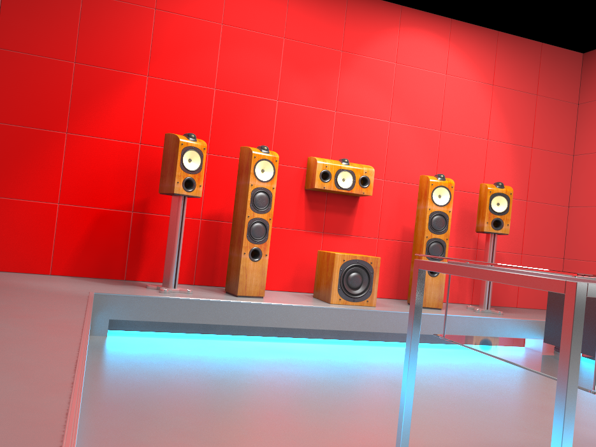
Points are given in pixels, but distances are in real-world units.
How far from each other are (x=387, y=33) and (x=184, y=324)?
292cm

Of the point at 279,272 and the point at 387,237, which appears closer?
the point at 279,272

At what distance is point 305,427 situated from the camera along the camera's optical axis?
210 centimetres

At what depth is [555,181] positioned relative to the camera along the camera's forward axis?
5375mm

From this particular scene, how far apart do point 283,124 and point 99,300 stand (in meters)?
2.00

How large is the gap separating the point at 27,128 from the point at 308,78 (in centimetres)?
211

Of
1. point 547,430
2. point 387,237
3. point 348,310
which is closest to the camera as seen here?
point 547,430

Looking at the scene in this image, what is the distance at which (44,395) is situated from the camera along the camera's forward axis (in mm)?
1388

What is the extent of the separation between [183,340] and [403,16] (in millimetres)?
3255

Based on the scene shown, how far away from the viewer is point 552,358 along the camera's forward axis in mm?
1333

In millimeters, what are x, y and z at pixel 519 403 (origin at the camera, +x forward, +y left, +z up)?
(2760, -1085, -882)

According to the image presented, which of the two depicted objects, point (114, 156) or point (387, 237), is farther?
point (387, 237)

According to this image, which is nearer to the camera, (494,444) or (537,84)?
(494,444)

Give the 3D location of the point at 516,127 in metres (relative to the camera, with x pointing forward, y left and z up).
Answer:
(5.21, -2.02, 0.88)

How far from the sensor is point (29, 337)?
199cm

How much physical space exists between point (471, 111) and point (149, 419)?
406 centimetres

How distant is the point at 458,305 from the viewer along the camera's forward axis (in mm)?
4919

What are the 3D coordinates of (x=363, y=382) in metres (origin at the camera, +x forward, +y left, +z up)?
(2.85, -0.33, -0.80)

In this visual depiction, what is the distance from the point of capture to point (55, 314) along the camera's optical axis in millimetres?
2495

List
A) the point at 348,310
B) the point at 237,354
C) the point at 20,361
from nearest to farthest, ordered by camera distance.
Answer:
1. the point at 20,361
2. the point at 237,354
3. the point at 348,310

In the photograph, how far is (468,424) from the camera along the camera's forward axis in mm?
2344

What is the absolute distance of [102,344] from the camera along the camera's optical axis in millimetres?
3114

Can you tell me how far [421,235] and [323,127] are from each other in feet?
3.86
